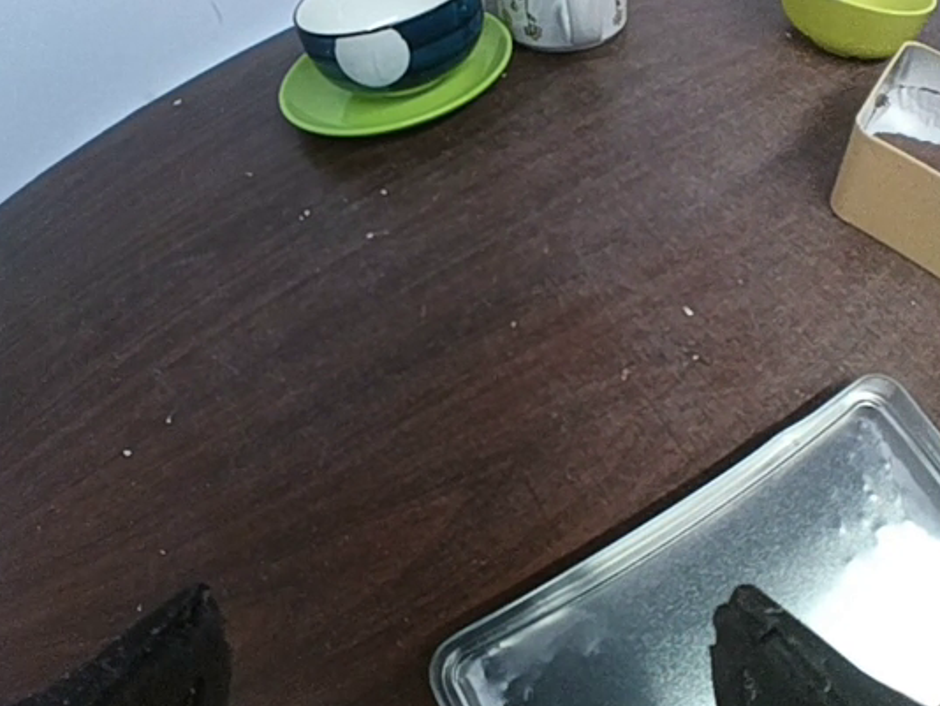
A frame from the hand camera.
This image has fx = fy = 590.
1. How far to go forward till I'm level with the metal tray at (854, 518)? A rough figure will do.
61 millimeters.
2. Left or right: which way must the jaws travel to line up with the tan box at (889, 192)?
Right.
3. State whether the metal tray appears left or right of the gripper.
Right.
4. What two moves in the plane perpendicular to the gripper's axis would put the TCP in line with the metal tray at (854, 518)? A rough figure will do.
Right 132 millimeters; down 43 millimeters.
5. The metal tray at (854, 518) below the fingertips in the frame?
No.
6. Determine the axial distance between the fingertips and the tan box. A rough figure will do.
148 millimeters.
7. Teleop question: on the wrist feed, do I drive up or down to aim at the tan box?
Up.
